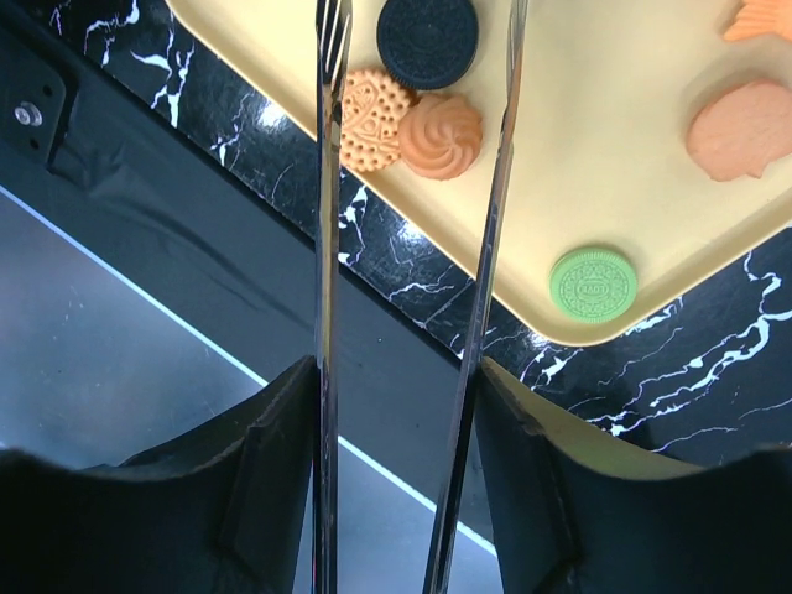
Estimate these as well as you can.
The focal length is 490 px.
Tell me where the orange cookie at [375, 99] is, measured from the fingertips: x, y, z in centimetres, camera axes x forward, y left, z up.
(8.2, 1.0, 11.6)

